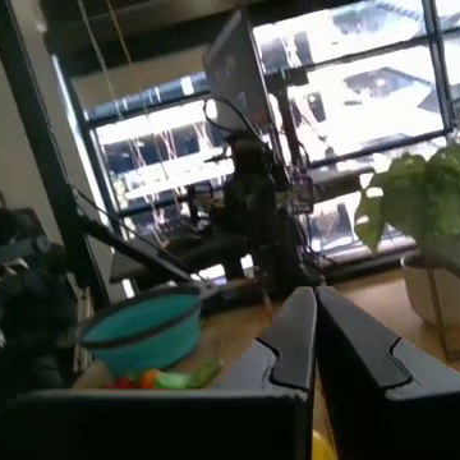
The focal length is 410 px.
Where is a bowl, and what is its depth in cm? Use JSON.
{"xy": [139, 334], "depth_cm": 55.3}
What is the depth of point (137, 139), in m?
3.867
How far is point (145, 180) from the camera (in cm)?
392.5
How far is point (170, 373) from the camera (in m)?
0.532
